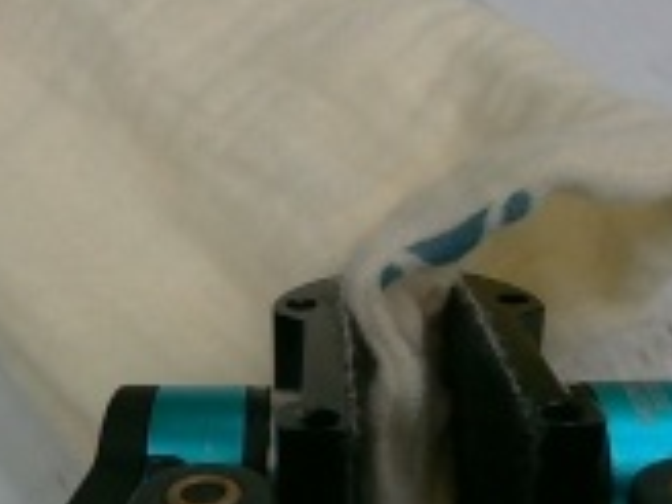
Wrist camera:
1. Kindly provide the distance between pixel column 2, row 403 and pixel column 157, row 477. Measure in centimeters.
Measured in 3D, the distance from pixel column 2, row 403 to pixel column 157, row 477 is 6 cm.
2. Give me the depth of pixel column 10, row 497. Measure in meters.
The distance between the lens and pixel column 10, row 497 is 0.12 m.
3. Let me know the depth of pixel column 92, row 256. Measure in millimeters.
The distance from the camera to pixel column 92, row 256 is 116 mm.
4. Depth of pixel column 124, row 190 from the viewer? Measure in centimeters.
Pixel column 124, row 190 sits 12 cm from the camera.
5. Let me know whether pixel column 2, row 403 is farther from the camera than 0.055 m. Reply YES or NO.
YES
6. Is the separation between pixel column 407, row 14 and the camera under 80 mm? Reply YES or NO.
NO
